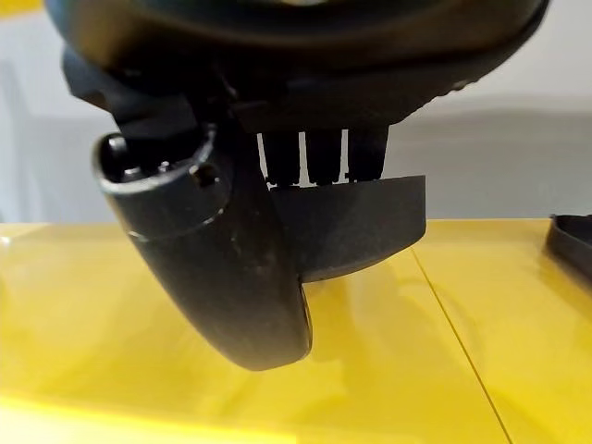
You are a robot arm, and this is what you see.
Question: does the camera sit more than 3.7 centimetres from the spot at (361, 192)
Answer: Yes

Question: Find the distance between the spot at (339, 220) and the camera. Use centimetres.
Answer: It's 8.5 centimetres away.

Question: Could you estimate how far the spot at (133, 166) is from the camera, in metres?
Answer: It's 0.056 metres away.

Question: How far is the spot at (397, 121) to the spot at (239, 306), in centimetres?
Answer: Somewhere around 5.9 centimetres.

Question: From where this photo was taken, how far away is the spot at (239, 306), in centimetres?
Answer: That's 6.2 centimetres.

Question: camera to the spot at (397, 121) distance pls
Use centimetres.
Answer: Close to 7.1 centimetres.

